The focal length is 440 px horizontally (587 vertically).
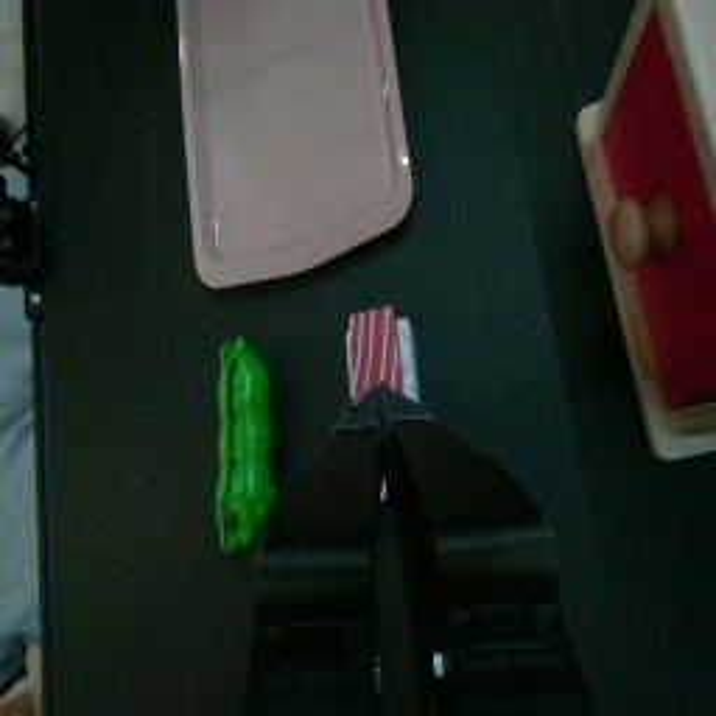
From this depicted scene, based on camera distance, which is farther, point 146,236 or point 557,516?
point 146,236

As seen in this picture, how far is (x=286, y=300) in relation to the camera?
0.26 meters

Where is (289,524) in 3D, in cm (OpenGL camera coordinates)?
(-1.2, -2.2, -7.6)

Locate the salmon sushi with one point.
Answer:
[381, 356]

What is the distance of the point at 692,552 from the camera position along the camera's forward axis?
195 mm

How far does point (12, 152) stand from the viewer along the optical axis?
0.31 meters

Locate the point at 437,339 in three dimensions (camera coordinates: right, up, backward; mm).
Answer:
(42, 6, -238)

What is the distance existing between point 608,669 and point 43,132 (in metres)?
0.44

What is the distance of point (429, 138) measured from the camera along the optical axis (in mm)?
254

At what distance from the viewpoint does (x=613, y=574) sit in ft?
0.66

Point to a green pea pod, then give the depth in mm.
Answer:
(241, 443), 233 mm

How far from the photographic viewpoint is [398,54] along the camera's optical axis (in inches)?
10.43

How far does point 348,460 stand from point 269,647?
34mm

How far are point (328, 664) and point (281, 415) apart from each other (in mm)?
188

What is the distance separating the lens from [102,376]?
0.926 ft

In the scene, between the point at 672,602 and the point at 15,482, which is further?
the point at 15,482

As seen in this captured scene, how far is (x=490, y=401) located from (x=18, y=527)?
303 millimetres

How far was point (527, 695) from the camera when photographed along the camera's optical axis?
6.3 cm
